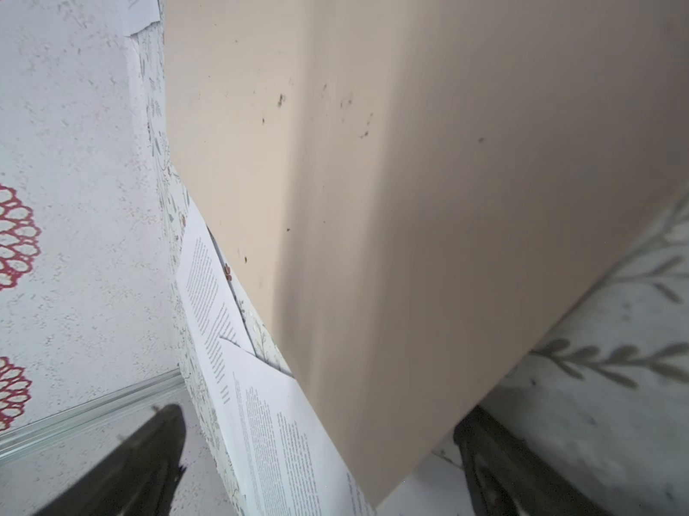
The spot at pixel [384, 116] or the spot at pixel [133, 153]: which one is farther away from the camera? Answer in a sentence.

The spot at pixel [133, 153] is deeper.

Depth reading at the spot at pixel [668, 502]? Tell me briefly.

6.6 centimetres, roughly.

Guess how far the folder at [428, 201] is from the lens. Tell me briefly.

Maybe 8.8 centimetres.

